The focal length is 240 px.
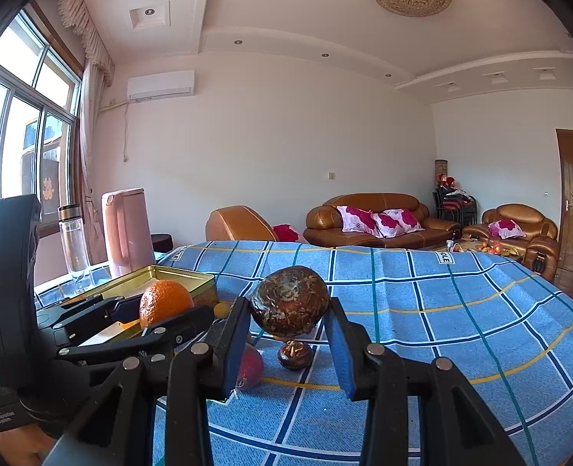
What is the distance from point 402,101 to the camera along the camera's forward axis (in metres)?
3.300

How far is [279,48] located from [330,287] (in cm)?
314.4

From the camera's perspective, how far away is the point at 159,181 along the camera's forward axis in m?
2.283

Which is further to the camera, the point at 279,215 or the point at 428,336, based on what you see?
the point at 279,215

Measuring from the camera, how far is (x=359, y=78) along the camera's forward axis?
116.42 inches

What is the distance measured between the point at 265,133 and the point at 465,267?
8.710 ft

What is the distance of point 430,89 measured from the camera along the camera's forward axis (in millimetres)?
3017

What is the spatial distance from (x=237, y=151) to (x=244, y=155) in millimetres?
105

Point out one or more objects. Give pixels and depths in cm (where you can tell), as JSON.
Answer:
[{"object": "dark brown water chestnut", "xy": [289, 301]}, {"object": "tin", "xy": [183, 275], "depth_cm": 42.9}, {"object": "purple fruit", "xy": [250, 366], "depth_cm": 19.0}, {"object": "glass bottle", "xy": [74, 242]}]

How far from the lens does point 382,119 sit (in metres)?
3.188

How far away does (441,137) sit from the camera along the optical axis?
353.3cm

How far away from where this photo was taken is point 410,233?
2540mm

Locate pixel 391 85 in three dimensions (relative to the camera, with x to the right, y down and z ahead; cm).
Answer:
(180.9, -255.7, 318.7)

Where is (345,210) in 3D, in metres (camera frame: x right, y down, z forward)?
(0.668, -0.254, 2.609)

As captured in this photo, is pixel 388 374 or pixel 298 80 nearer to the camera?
pixel 388 374

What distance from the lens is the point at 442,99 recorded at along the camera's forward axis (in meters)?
3.237

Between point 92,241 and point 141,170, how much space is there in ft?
3.065
